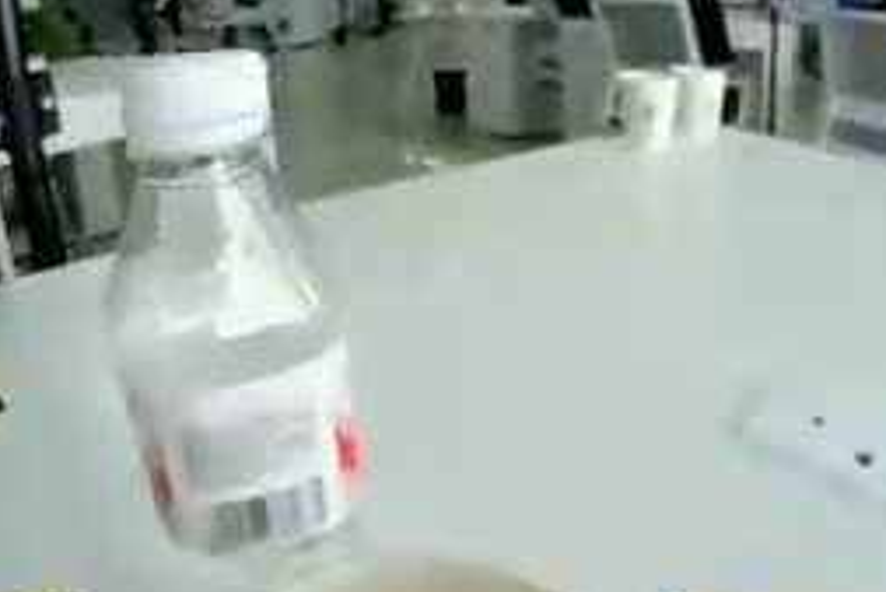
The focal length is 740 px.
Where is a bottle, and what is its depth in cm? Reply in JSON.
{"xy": [225, 338], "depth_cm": 15.4}
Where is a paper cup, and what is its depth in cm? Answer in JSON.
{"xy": [646, 99], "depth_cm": 76.8}
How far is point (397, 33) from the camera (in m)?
4.90
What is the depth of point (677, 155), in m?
0.74
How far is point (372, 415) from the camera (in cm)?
33.9
